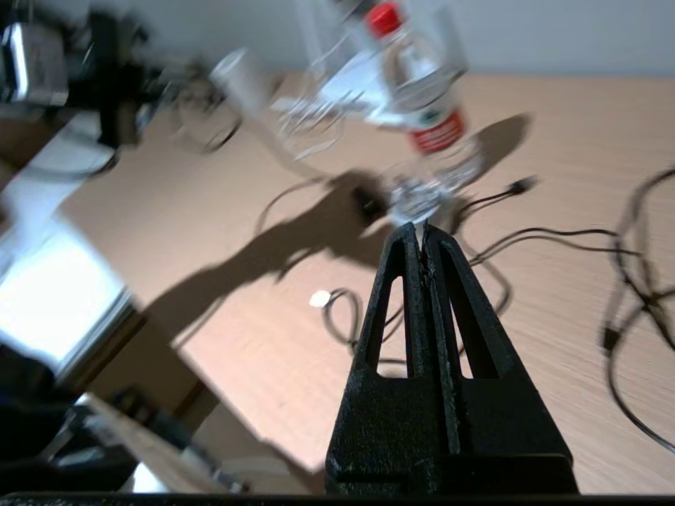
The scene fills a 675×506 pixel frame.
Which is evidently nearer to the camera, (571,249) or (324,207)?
(571,249)

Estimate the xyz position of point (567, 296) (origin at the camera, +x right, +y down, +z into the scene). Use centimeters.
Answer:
(19.8, 3.7, 37.3)

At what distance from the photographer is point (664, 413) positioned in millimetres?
287

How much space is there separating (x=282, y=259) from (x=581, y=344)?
381 millimetres

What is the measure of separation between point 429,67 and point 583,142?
7.29 inches

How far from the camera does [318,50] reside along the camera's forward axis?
834 millimetres

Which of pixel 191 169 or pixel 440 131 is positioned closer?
pixel 440 131

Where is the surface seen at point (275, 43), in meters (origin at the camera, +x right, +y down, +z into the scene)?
(-0.127, -0.438, 0.964)

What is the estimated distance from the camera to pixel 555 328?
1.187 ft

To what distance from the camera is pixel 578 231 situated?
15.83 inches

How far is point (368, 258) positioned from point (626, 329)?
10.86 inches

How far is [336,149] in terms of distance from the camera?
0.70 meters

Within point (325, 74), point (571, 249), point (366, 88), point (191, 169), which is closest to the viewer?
point (571, 249)

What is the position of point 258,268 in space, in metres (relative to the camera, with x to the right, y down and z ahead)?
(-0.106, 0.020, 0.627)

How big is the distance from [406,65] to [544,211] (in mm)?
197

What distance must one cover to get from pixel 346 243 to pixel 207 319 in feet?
0.71

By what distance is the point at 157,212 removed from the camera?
0.91 metres

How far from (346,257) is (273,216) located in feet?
0.60

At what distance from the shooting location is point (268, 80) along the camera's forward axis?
1033 millimetres

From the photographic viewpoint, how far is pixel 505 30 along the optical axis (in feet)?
1.91

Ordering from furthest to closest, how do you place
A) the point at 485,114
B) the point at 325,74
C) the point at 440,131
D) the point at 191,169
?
the point at 191,169, the point at 325,74, the point at 485,114, the point at 440,131

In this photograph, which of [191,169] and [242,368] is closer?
[242,368]

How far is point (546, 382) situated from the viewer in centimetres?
34.2
